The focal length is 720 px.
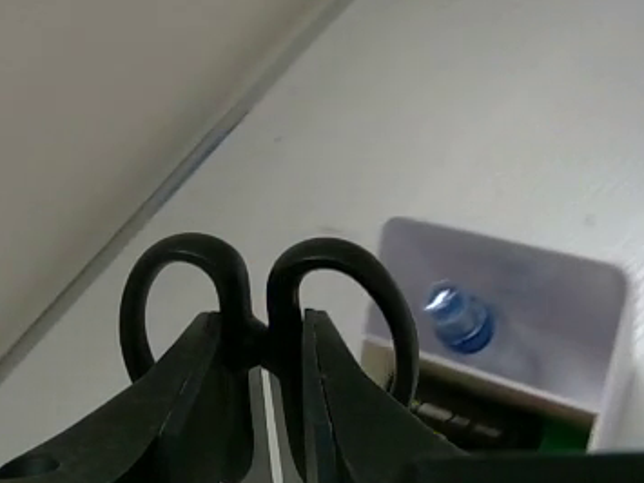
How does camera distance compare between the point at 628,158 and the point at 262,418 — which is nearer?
the point at 262,418

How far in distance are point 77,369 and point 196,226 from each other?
0.131 metres

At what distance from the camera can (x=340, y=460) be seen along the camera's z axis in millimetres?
75

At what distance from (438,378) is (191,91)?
0.979 ft

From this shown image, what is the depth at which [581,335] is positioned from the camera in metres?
0.268

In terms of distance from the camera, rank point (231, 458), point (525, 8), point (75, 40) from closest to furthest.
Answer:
1. point (231, 458)
2. point (75, 40)
3. point (525, 8)

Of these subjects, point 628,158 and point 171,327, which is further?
point 171,327

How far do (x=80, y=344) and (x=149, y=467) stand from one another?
0.457 meters

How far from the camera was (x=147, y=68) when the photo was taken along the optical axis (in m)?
0.466

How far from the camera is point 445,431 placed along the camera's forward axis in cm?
29.3

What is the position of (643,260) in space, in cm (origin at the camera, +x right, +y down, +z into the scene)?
(16.4, 1.0, 37.2)

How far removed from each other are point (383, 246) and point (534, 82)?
0.198m

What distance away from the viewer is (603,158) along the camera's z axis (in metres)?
0.398

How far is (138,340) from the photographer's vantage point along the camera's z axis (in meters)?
0.157

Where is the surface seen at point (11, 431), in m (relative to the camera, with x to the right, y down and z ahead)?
(-0.221, 0.135, 0.499)

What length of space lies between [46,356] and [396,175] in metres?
0.282

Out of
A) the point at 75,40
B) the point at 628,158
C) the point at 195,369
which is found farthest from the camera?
the point at 75,40

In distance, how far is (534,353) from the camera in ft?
0.926

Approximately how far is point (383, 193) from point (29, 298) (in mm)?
274

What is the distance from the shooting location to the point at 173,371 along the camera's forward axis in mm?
108

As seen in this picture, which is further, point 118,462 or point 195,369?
point 195,369

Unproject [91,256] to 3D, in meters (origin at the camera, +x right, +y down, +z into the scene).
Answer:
(-0.173, 0.012, 0.532)

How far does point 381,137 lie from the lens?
0.459 m
